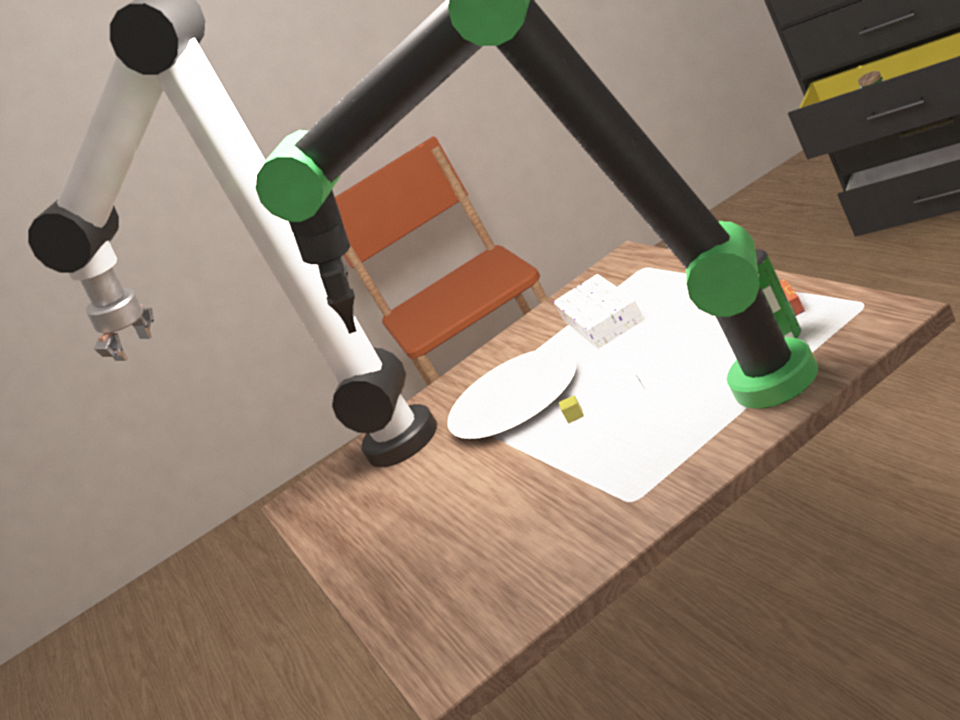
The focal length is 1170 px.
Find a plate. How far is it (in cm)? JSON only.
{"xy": [512, 393], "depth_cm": 191.4}
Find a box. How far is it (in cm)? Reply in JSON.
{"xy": [599, 311], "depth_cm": 191.9}
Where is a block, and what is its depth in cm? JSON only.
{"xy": [571, 409], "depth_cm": 173.0}
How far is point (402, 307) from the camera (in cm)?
358.5
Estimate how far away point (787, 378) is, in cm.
148.7
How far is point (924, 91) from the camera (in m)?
3.06
